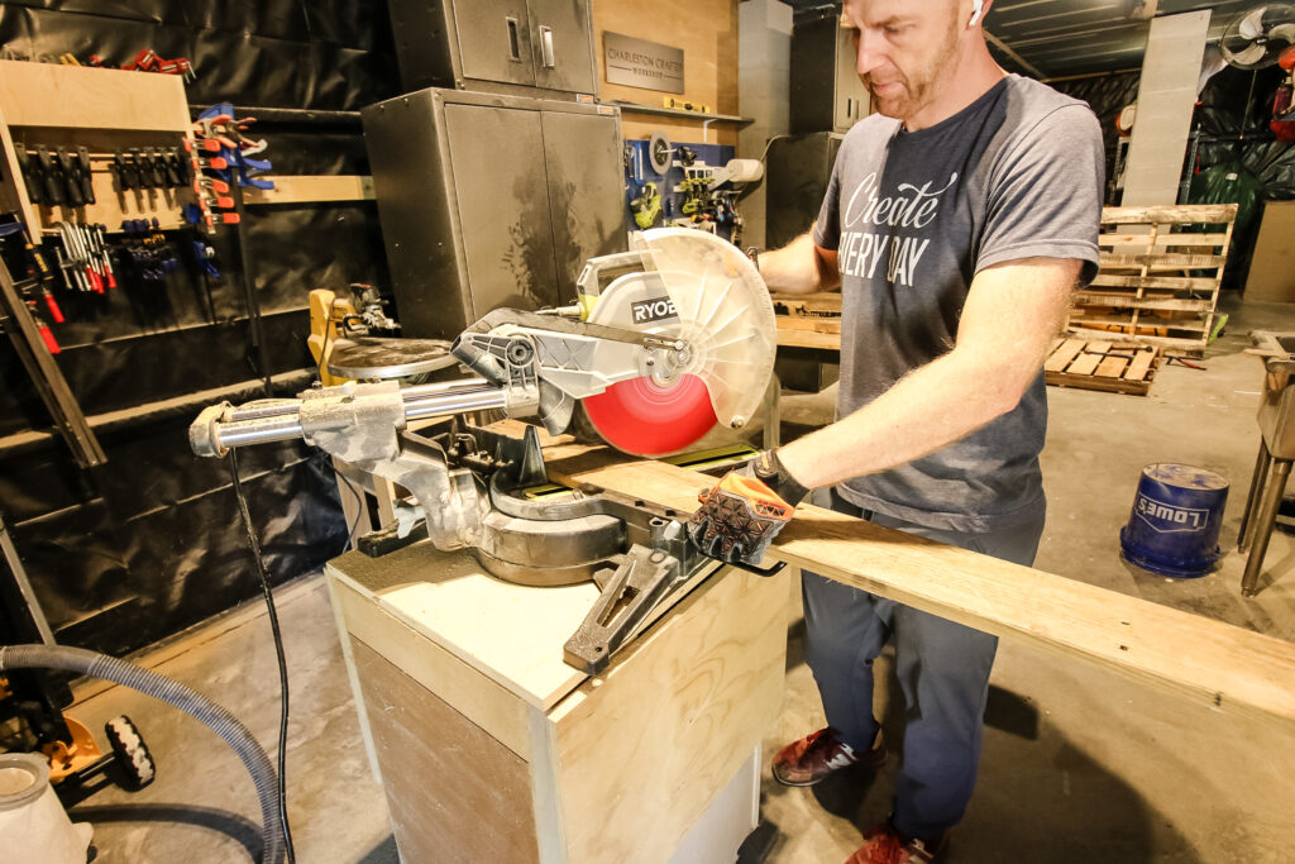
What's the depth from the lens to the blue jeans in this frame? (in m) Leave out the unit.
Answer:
1.32
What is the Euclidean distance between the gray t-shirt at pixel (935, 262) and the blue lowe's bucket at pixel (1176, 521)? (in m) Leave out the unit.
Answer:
1.72
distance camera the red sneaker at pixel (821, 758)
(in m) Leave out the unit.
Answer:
1.67
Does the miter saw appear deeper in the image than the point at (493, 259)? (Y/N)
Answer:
N
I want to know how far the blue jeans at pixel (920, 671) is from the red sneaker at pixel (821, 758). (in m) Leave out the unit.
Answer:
0.47
